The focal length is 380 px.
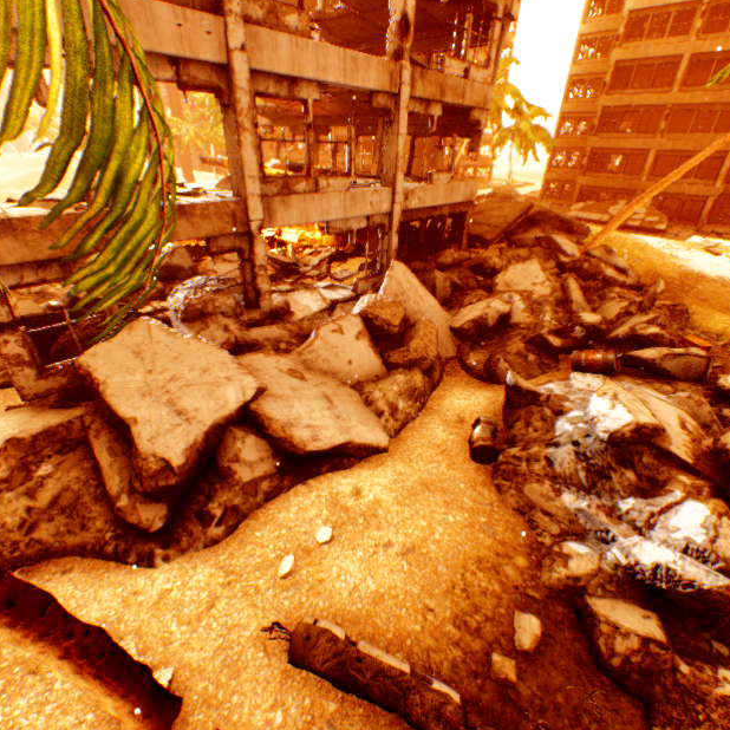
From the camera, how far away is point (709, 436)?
691cm

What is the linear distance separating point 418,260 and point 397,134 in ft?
13.3

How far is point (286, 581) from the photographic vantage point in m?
5.15

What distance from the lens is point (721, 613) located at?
4650 millimetres

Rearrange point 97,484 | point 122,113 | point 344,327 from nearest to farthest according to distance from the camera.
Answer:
point 122,113 → point 97,484 → point 344,327

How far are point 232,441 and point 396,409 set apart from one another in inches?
137

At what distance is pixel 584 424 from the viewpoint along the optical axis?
669cm

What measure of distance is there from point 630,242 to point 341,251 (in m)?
18.8

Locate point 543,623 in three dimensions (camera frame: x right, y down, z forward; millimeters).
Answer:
(2391, 3441, 5042)

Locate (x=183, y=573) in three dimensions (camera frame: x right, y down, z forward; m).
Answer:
(-2.55, 2.93, 5.38)

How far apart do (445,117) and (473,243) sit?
5.45 meters

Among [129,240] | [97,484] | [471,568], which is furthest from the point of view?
[97,484]

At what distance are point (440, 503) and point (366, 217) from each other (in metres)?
8.36

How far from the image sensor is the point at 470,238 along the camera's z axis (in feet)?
57.9

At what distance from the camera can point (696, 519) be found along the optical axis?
5327mm

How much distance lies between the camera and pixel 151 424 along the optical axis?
5.74m

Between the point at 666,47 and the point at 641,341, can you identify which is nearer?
the point at 641,341

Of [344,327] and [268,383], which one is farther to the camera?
[344,327]

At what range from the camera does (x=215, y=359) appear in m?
7.04

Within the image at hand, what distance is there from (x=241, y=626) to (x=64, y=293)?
35.2 ft

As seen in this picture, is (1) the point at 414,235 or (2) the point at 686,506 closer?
(2) the point at 686,506

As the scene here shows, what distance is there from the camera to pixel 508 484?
682 centimetres

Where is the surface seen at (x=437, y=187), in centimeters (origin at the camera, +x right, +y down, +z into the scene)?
(251, -614, 1296)
